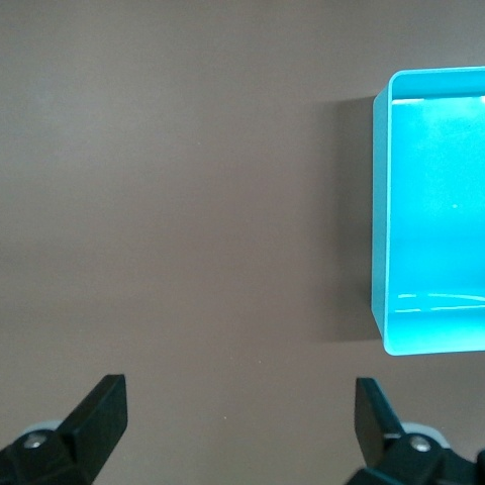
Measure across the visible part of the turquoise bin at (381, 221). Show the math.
Real size ~ 31.8 cm
Edge pixels: (480, 67), (480, 350)
Size in pixels = 350 - 67 = 283 px
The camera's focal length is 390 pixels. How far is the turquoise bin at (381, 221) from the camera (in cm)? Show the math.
Distance = focal length * real size / size in pixels = 390 * 31.8 / 283 = 43.8 cm
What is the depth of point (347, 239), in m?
0.539
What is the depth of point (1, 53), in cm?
48.8
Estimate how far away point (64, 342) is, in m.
0.574
